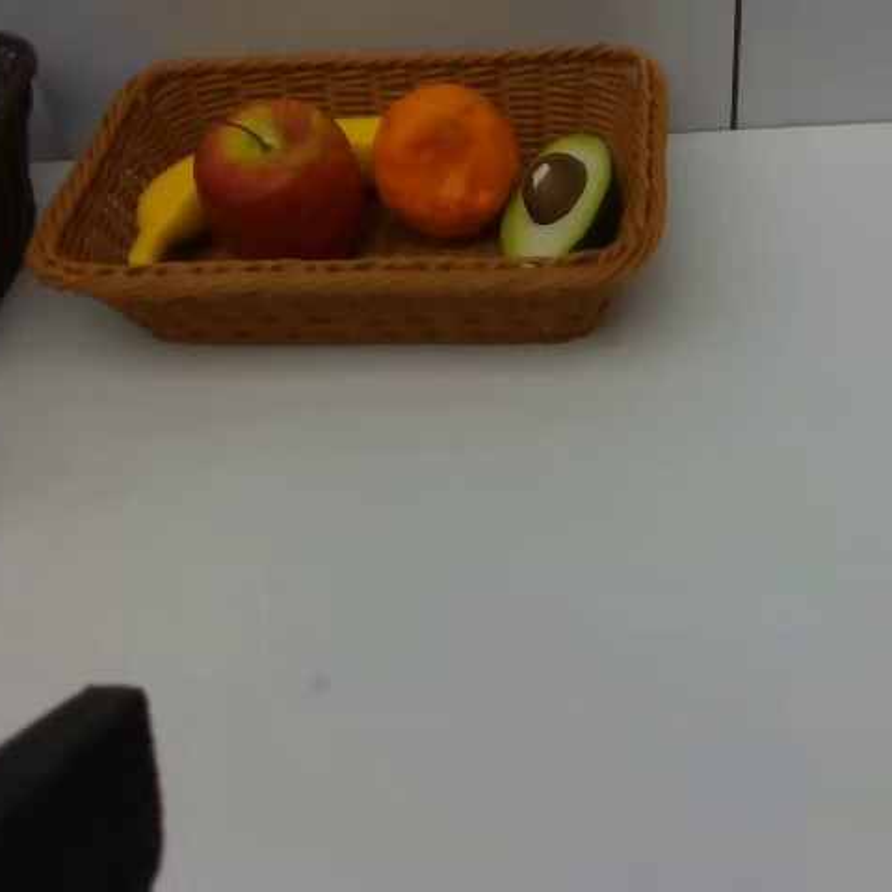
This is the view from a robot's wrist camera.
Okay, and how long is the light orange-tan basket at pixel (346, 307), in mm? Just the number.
293
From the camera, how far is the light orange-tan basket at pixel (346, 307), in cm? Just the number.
52.0
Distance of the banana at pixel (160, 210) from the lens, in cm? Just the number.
55.6
